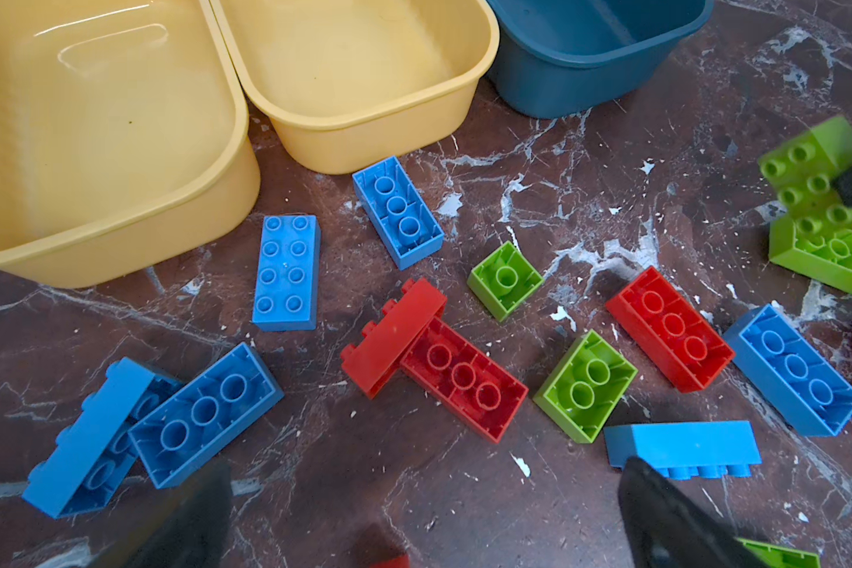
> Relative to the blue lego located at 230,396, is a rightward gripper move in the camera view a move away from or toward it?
away from
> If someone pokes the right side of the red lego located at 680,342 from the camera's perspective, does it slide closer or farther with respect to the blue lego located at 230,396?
closer
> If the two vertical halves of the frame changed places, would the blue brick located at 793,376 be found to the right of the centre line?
no
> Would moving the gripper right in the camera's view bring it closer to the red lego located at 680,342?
yes
